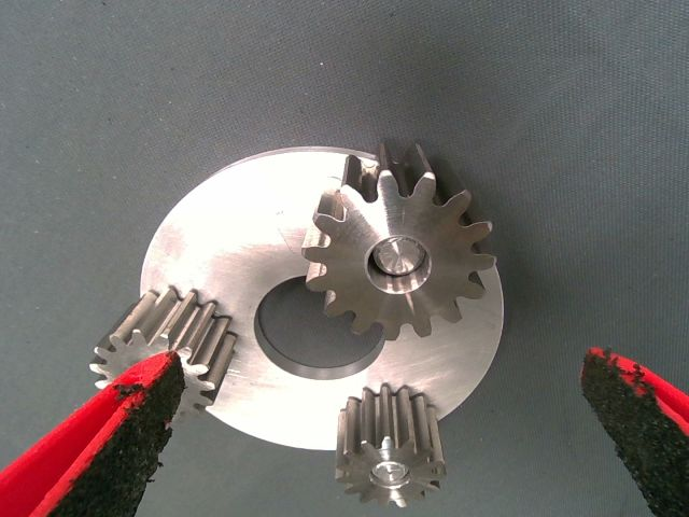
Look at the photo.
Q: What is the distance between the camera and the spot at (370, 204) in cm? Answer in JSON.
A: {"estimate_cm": 9.7}
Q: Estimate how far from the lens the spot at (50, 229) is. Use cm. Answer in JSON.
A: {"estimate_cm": 14.4}
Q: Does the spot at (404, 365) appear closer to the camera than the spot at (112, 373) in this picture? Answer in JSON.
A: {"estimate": false}
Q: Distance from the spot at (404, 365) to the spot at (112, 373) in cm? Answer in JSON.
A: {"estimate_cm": 10.2}
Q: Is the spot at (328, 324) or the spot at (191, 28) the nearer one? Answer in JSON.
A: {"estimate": "spot at (191, 28)"}
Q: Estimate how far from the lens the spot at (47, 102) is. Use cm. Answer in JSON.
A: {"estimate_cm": 12.4}
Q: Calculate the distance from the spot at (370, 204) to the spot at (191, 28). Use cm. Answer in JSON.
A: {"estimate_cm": 7.2}
